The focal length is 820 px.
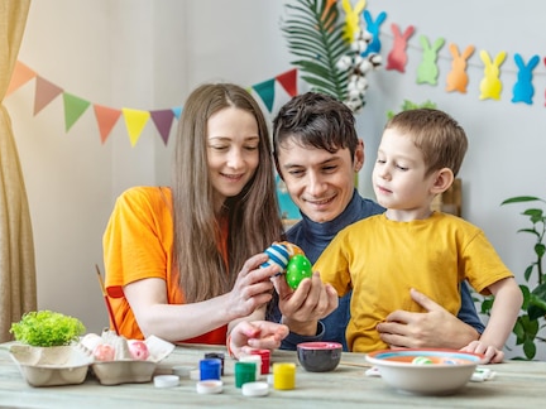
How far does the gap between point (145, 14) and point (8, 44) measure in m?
0.96

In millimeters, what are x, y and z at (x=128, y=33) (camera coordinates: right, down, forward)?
(-656, -776, 3736)

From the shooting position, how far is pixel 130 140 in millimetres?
3641

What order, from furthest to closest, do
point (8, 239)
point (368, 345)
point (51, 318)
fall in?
point (8, 239), point (368, 345), point (51, 318)

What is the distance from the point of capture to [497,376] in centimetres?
144

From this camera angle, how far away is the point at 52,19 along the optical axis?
10.9ft

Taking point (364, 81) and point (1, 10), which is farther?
point (364, 81)

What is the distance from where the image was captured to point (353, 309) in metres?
1.84

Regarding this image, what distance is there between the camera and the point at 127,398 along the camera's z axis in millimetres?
1294

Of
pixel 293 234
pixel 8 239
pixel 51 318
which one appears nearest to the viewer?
pixel 51 318

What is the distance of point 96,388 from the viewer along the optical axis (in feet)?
4.51

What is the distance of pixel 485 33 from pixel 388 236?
6.64 feet

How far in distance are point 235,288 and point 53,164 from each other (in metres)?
1.85

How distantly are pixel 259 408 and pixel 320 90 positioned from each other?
100 inches

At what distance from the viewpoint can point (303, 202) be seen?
212 centimetres

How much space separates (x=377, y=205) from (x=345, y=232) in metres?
0.40

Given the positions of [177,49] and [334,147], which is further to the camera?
[177,49]

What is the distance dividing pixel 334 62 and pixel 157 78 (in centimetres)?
81

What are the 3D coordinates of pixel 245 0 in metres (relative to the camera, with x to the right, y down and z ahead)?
(-0.13, -0.98, 3.94)

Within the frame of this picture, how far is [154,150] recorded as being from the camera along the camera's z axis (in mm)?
3709

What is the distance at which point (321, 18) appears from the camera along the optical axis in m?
3.66

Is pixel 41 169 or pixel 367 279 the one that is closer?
pixel 367 279

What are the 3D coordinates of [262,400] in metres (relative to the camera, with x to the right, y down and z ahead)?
(-0.02, 0.30, 1.27)
